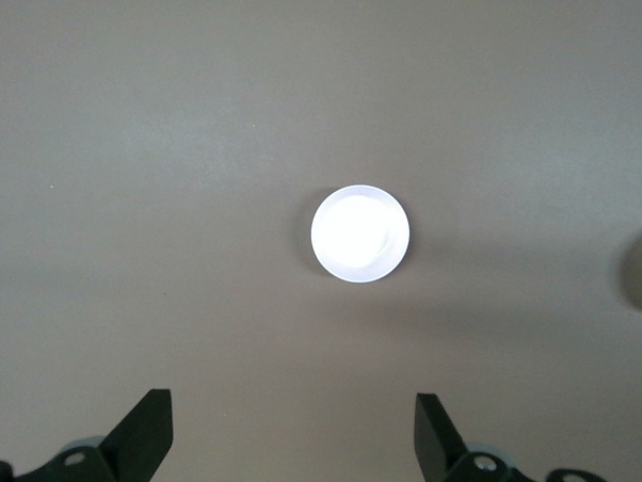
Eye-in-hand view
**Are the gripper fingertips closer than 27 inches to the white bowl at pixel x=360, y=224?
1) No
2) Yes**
2

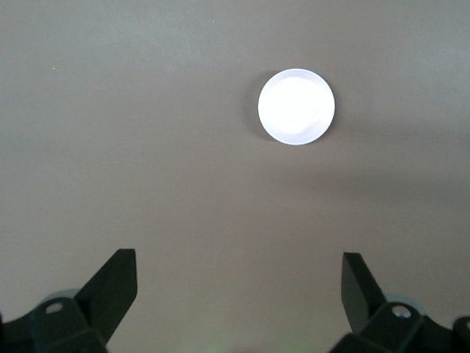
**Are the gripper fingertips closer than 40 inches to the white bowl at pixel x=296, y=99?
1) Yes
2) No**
1

